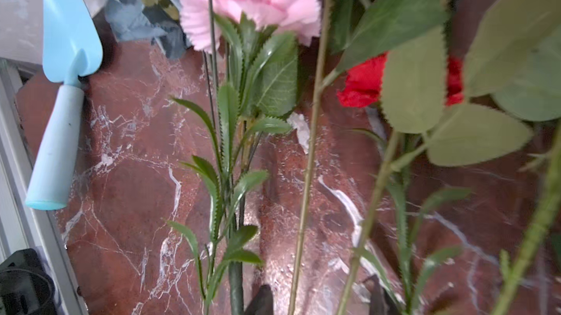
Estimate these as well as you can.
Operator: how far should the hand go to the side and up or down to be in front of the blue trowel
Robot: Left: 23.5 cm, up: 3.7 cm.
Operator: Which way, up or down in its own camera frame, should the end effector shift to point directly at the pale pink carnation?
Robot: Up.
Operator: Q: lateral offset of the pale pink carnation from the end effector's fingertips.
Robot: Left: 3.3 cm.
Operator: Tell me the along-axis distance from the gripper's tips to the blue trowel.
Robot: 18.2 cm.
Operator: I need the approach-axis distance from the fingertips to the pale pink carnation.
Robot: 7.2 cm.
